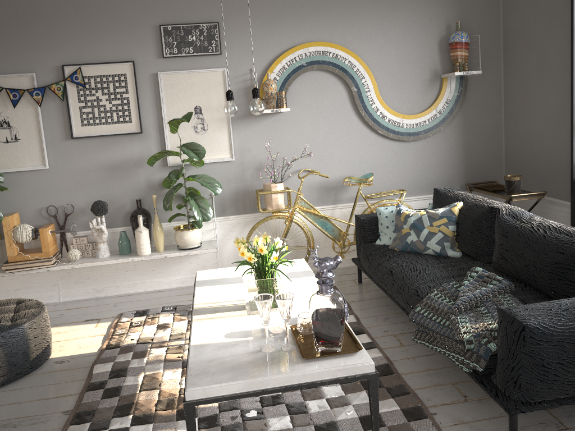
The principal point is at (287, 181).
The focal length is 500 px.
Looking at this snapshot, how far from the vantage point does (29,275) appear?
427 cm

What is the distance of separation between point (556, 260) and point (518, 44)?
8.65ft

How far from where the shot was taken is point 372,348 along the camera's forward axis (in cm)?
301

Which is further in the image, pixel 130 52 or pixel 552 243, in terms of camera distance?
pixel 130 52

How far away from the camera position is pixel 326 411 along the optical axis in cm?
242

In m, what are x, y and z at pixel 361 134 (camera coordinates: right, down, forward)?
(0.68, -0.43, 4.57)

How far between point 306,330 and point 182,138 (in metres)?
2.59

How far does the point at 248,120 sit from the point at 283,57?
2.06ft

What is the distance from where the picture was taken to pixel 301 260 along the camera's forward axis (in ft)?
10.6

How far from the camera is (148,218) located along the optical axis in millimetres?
4210

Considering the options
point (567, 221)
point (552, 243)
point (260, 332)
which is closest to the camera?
point (260, 332)

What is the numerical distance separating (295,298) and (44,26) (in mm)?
3119

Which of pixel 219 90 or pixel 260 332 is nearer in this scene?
pixel 260 332

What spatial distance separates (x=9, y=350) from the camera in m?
2.90

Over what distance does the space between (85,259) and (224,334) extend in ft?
7.80

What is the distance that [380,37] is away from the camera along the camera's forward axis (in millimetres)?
4482

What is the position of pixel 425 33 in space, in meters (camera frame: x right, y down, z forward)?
(1.26, -1.35, 4.54)

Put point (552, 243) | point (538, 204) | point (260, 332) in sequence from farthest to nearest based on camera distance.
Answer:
point (538, 204)
point (552, 243)
point (260, 332)

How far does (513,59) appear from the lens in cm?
451

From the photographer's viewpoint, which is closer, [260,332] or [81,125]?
[260,332]

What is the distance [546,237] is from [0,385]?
317 centimetres

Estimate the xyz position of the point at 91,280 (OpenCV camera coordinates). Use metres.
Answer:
(-1.71, 0.87, 4.35)

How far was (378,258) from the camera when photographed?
364 cm
